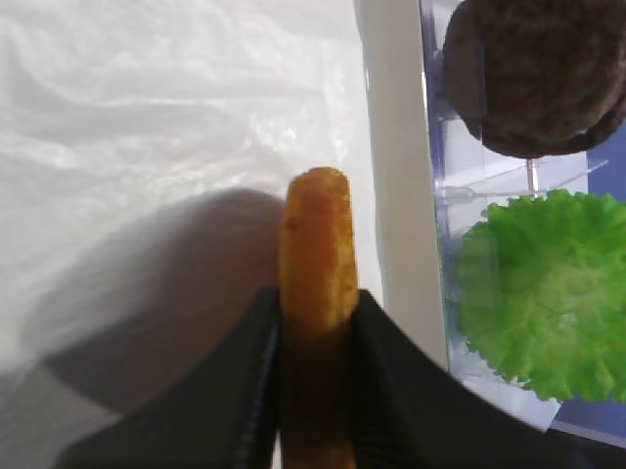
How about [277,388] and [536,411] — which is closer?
[277,388]

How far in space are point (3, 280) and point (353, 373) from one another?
83 mm

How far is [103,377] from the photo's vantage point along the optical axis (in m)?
0.129

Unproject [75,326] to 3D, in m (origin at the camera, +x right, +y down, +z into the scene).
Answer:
(-0.061, 0.029, 0.124)

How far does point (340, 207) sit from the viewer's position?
0.365 feet

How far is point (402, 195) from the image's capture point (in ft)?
0.725

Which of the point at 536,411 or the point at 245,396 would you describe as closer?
the point at 245,396

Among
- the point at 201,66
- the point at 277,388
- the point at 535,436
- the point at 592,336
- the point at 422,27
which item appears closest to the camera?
the point at 535,436

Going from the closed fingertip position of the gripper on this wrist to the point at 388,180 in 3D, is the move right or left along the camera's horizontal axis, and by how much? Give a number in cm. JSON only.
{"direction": "right", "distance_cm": 3.4}

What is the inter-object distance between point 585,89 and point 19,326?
0.230m

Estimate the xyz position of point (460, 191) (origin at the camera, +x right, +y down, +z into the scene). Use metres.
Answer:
(0.085, -0.012, 0.279)

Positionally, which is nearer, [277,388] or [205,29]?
[277,388]

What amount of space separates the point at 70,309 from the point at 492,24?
0.223m

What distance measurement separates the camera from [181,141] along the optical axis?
0.146 m

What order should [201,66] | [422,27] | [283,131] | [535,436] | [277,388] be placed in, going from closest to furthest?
1. [535,436]
2. [277,388]
3. [201,66]
4. [283,131]
5. [422,27]

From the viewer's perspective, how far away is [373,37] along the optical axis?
0.214 meters

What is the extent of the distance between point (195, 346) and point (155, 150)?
6.1 cm

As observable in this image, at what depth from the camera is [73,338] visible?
123 mm

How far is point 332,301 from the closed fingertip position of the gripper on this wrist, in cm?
2.2

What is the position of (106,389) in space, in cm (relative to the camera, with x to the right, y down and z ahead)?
(-5.6, 4.8, 13.0)

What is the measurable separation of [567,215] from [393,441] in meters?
0.227

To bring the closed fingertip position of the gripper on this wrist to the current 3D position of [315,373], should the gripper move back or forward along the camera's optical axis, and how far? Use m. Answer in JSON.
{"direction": "back", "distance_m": 0.021}

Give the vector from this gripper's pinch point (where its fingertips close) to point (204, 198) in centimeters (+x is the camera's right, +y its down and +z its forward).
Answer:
(-3.6, -3.2, 3.1)

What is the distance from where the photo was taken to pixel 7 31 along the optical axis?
0.112 m

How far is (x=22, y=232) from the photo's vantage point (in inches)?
4.50

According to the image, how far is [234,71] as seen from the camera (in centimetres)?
16.1

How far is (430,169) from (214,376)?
0.161 m
